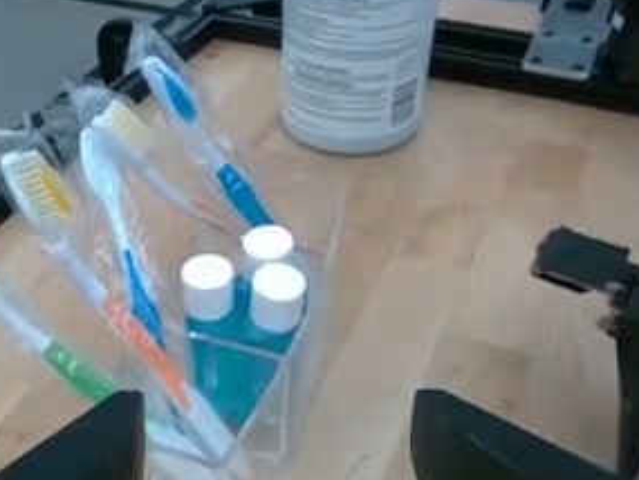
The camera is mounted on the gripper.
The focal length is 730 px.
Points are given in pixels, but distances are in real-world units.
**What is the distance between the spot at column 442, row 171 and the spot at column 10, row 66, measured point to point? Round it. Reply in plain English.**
They're about 231 cm apart.

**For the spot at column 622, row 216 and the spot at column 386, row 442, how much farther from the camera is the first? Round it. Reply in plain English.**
15 cm farther.

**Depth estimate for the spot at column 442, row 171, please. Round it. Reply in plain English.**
Depth: 54 cm.

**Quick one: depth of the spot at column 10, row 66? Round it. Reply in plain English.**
Its depth is about 245 cm.

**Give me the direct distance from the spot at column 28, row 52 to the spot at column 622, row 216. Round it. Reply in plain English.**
It comes to 248 cm.

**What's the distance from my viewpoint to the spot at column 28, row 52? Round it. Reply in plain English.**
About 254 cm.

